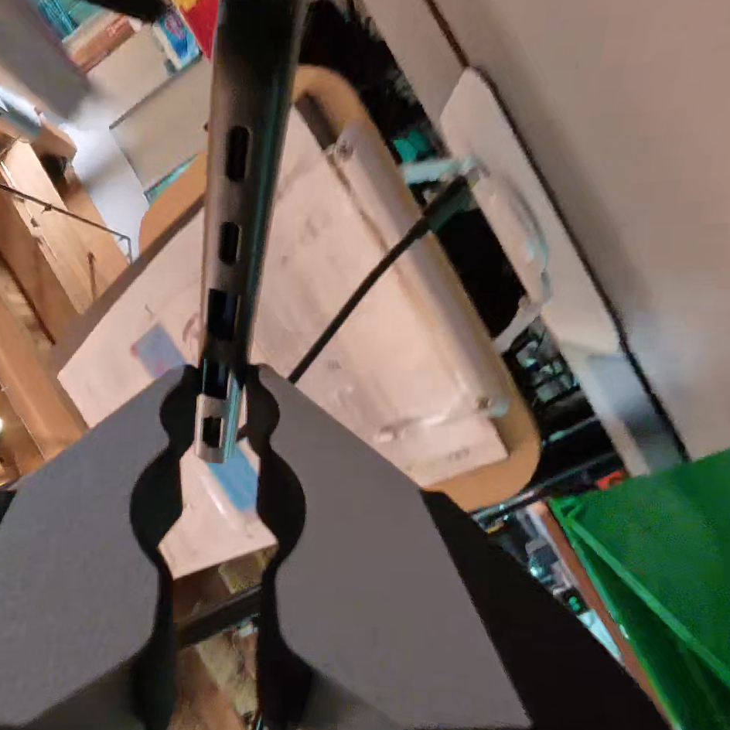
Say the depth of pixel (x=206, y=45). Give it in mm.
1788 mm

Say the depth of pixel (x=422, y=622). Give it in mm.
76 mm

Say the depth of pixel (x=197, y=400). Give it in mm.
137 mm

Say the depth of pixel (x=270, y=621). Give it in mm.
72 mm

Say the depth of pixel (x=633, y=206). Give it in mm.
385 mm

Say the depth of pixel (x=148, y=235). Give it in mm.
540 mm

